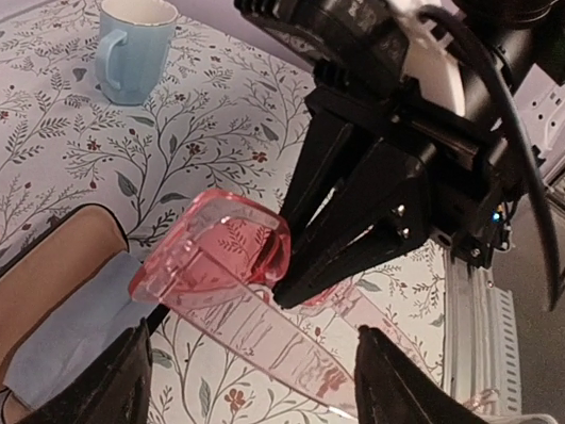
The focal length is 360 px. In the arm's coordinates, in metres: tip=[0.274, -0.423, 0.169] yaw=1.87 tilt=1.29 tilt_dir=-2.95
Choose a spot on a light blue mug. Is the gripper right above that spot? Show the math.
Light blue mug: at (135, 47)
Going straight down, the gripper lands at: (173, 413)
Error right in the image ≈ -0.094 m
Error up in the image ≈ 0.285 m
Image right, in the arm's axes = (cos(yaw), sin(yaw)) = (cos(1.87), sin(1.87)) = (-0.295, 0.956)
Image up, in the arm's axes = (-sin(yaw), cos(yaw)) = (-0.956, -0.295)
Move = error right * image right + error up * image up = -0.094 * (-0.295, 0.956) + 0.285 * (-0.956, -0.295) = (-0.245, -0.174) m
Goal = tip + move = (0.274, -0.423) + (-0.245, -0.174) = (0.029, -0.597) m
Distance to move = sqrt((-0.245)^2 + (-0.174)^2) = 0.301 m
Lined up (within 0.02 m)? 0.301 >= 0.02, so no
